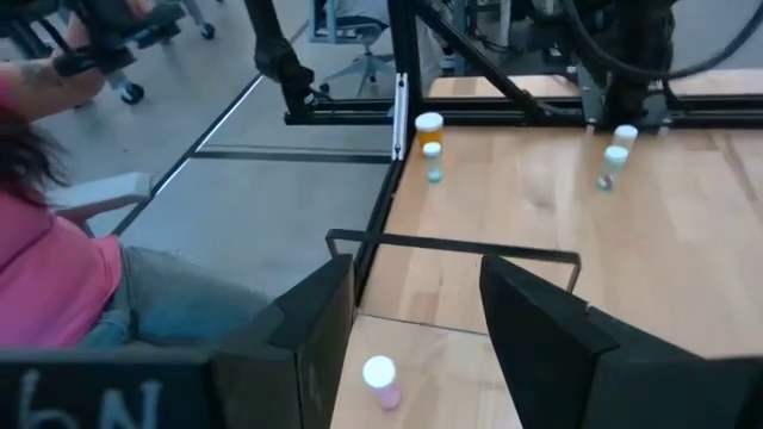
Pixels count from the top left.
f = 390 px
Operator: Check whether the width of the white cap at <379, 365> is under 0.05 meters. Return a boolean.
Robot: true
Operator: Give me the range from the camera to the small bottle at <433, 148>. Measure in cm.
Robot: 59.5 centimeters
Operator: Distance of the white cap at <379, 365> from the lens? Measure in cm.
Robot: 32.0 centimeters
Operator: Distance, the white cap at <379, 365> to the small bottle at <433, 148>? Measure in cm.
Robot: 36.4 centimeters
